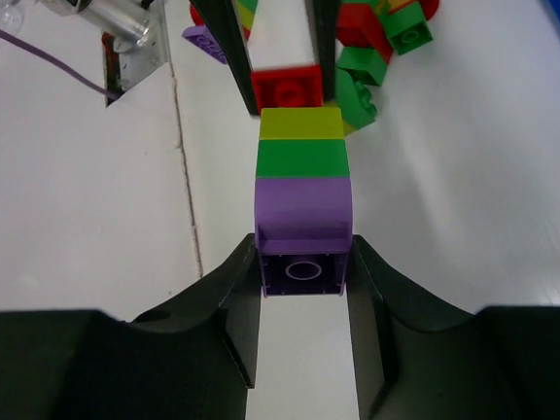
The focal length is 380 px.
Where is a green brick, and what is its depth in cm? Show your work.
Position in the image: (281, 157)
Endpoints: (257, 159), (347, 158)
Size in the image = sqrt((347 - 257)**2 + (159 - 158)**2) = 90 px
Actual size ~ 3.1 cm
Distance from the camera = focal length * actual size / size in the image = 380 * 3.1 / 90 = 13.1 cm
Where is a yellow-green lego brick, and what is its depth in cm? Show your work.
Position in the image: (281, 122)
Endpoints: (260, 124), (342, 122)
Size in the image = sqrt((342 - 260)**2 + (124 - 122)**2) = 82 px
Actual size ~ 3.1 cm
Distance from the camera = focal length * actual size / size in the image = 380 * 3.1 / 82 = 14.4 cm
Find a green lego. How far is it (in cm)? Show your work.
Position in the image: (406, 30)
Endpoints: (388, 38), (425, 20)
Size in the image = sqrt((425 - 388)**2 + (38 - 20)**2) = 41 px
Actual size ~ 3.2 cm
Distance from the camera = focal length * actual size / size in the image = 380 * 3.2 / 41 = 29.7 cm
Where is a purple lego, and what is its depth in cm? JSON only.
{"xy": [199, 35], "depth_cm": 39.0}
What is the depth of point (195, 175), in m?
0.429
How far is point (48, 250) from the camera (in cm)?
54.7
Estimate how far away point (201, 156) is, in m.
0.431
